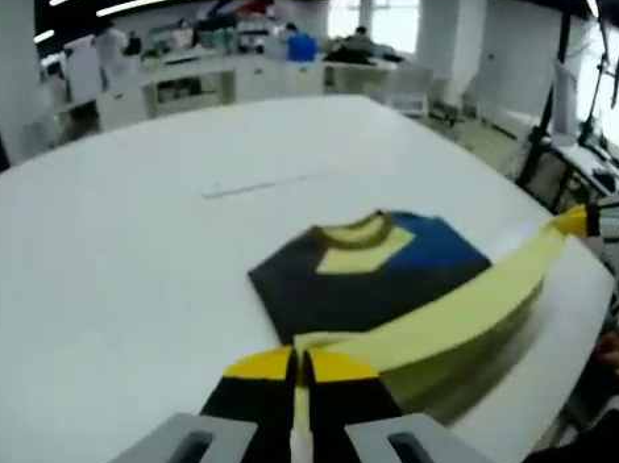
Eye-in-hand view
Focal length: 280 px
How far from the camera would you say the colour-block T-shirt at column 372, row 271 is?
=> Roughly 14.0 inches.
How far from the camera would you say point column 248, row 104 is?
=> Roughly 37.1 inches.
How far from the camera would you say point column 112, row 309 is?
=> Roughly 11.0 inches.
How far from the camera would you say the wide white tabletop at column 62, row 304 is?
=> Roughly 10.5 inches.
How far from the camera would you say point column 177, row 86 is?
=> Roughly 147.2 inches.
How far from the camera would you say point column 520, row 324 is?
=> Roughly 11.4 inches.
